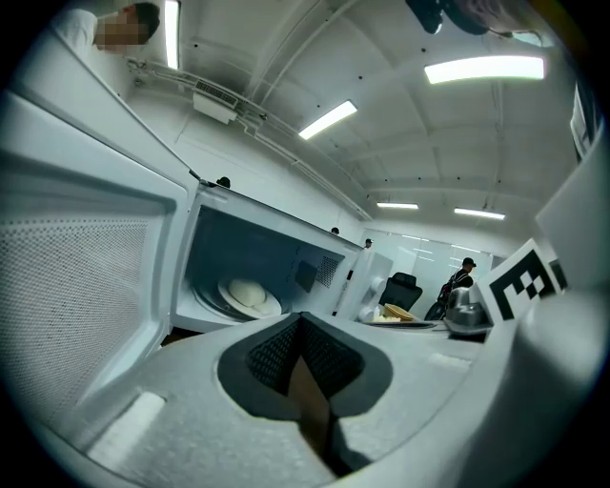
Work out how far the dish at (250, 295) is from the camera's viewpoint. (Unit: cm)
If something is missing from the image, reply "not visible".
~27.7 cm.
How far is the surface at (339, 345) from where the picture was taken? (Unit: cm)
~6.7 cm.
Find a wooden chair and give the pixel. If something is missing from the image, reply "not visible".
not visible
